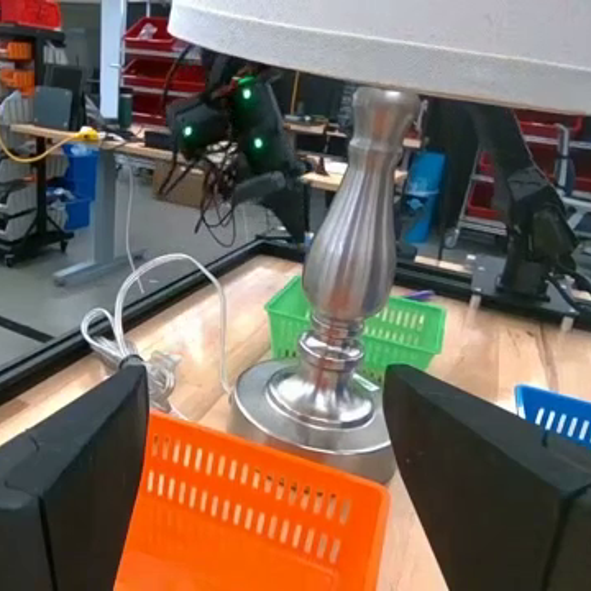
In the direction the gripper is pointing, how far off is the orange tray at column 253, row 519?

5.5 in

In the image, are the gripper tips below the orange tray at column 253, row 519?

no

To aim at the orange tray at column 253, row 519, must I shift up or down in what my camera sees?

down

